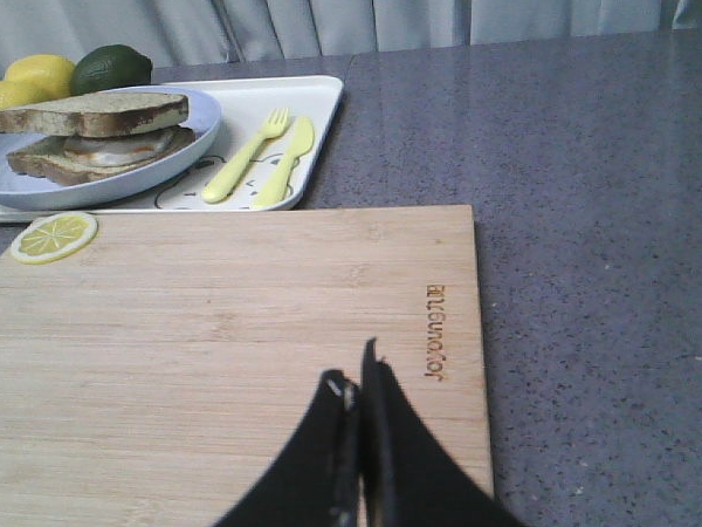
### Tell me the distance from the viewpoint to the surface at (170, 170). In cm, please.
46.8 centimetres

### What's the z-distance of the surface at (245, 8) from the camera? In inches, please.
27.4 inches

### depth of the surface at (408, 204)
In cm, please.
43.3 centimetres

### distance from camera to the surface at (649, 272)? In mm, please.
348 millimetres

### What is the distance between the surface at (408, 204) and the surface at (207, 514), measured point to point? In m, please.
0.264 metres

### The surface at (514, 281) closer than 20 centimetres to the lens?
no

